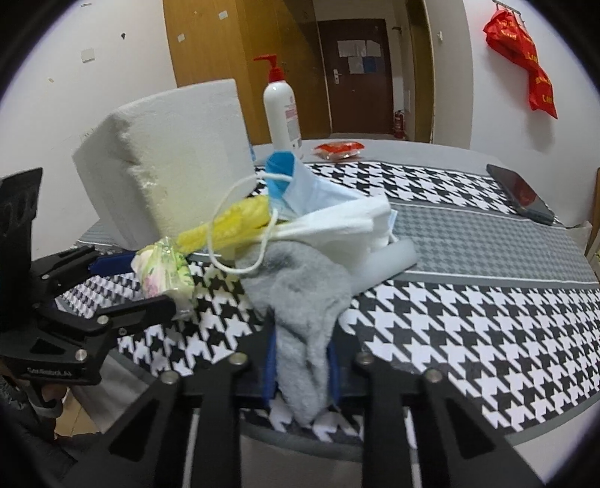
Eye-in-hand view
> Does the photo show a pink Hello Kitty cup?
No
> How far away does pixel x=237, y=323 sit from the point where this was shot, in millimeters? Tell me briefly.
Maybe 153 mm.
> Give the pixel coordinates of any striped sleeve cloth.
No striped sleeve cloth in view, so I can't say.
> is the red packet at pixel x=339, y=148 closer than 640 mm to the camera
Yes
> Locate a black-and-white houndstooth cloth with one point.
x=488, y=300
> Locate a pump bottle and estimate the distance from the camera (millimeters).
x=281, y=109, 305 mm
